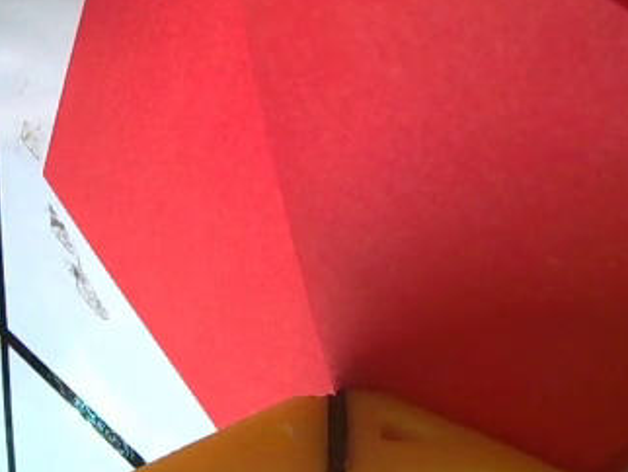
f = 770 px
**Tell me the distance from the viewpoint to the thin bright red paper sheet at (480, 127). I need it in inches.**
2.9

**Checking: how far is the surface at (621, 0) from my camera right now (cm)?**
6.0

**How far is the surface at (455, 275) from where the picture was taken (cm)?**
7.9

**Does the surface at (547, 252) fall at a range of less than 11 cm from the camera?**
yes

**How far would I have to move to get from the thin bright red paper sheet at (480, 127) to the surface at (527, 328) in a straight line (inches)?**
0.8

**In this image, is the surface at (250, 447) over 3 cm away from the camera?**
yes

